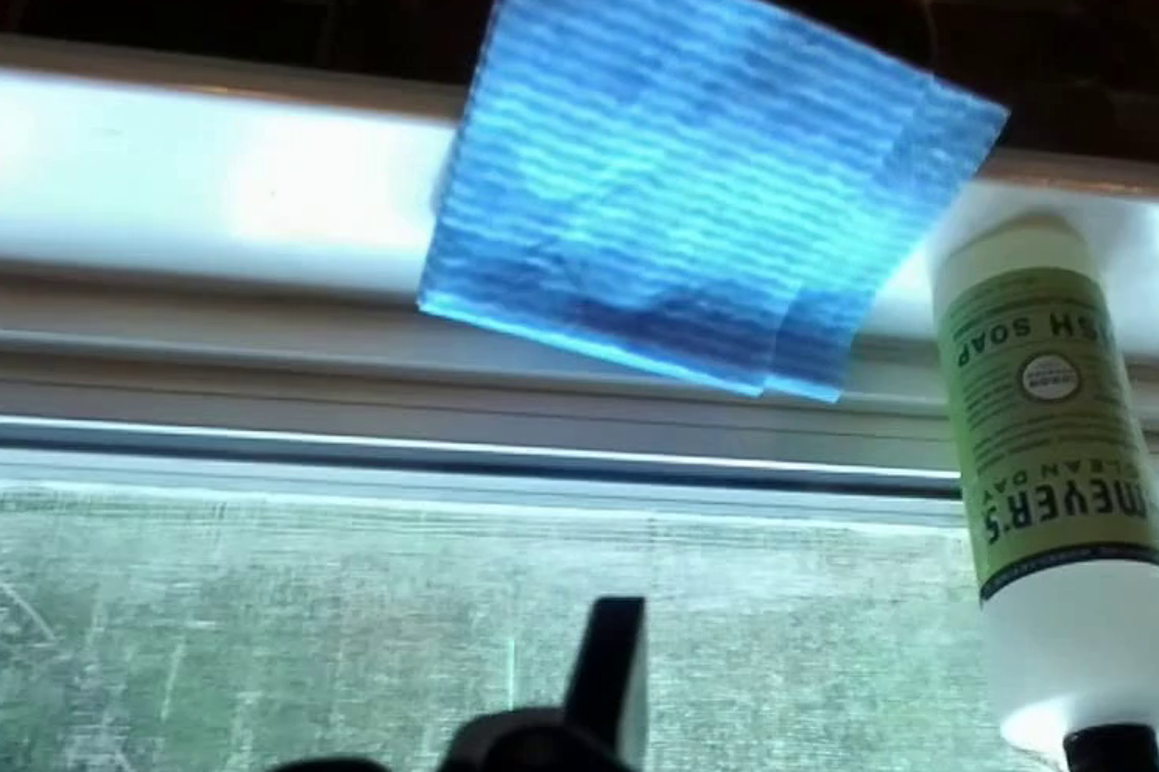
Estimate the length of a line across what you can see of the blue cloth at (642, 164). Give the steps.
Actual size ≈ 15.9 cm
Edge pixels: (466, 110), (915, 249)
Apparent size = √((915 - 466)² + (249 - 110)²) = 470 px
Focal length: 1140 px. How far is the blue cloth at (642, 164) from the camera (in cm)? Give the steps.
Distance from the camera = focal length · actual size / apparent size = 1140 · 15.9 / 470 = 38.6 cm
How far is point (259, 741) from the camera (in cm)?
41.1
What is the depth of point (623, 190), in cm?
37.3
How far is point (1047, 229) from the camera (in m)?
0.406
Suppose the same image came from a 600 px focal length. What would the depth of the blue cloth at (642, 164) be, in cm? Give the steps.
Distance from the camera = focal length · actual size / apparent size = 600 · 15.9 / 470 = 20.3 cm
